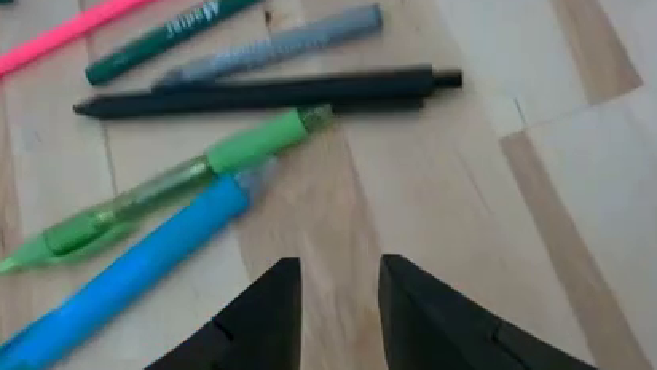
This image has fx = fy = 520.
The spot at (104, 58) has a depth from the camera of 0.200 m.
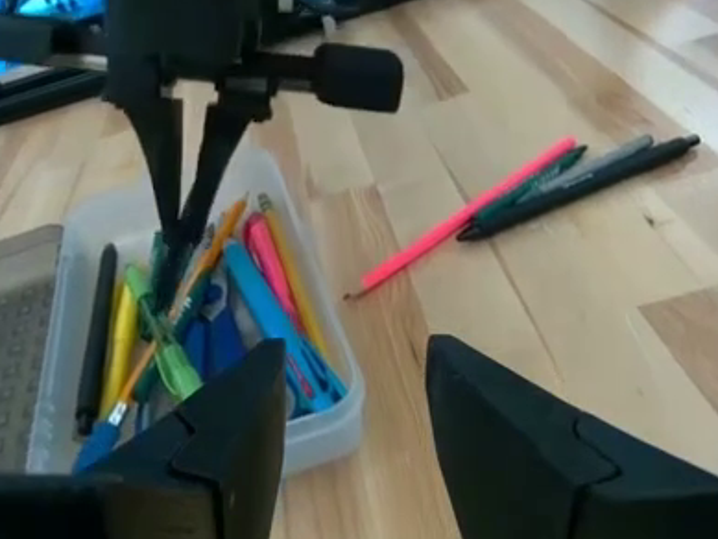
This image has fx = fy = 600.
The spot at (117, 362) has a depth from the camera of 0.283 m.
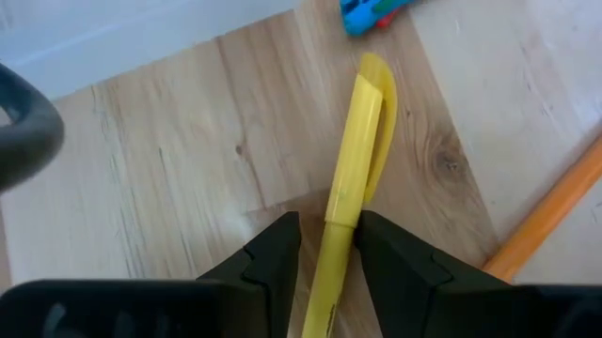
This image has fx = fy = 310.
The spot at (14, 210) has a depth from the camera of 0.104 m.
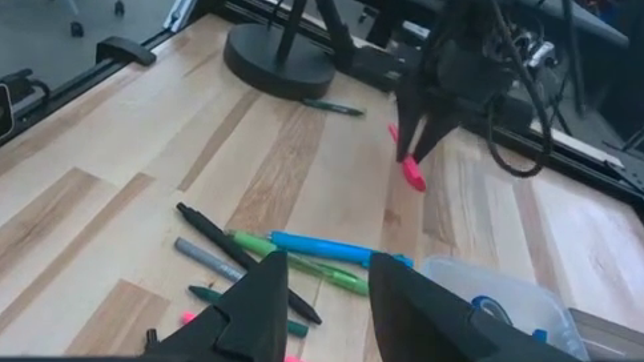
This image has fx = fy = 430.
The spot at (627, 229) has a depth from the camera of 0.641 m.
